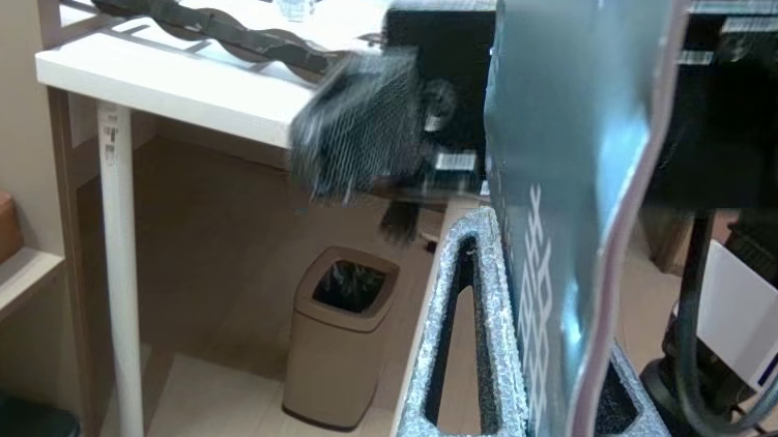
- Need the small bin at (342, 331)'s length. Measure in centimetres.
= 35.7
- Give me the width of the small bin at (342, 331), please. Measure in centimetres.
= 17.7
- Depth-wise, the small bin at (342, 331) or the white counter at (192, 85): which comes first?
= white counter
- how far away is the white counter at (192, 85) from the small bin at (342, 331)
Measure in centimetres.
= 53.7
